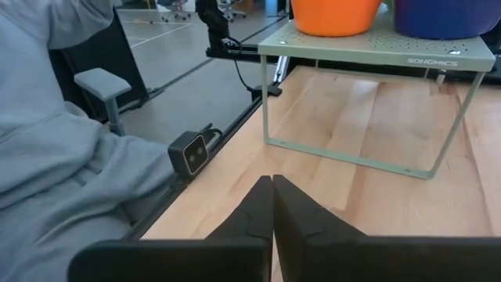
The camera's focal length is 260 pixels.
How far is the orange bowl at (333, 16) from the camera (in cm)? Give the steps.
Actual size ~ 9.8 cm
Edges: (293, 18), (373, 18)
Size in pixels = 373 - 293 = 80 px
Distance = focal length * actual size / size in pixels = 260 * 9.8 / 80 = 31.9 cm
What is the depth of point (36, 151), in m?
0.569
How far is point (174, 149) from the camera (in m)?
0.327
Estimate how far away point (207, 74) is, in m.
2.963
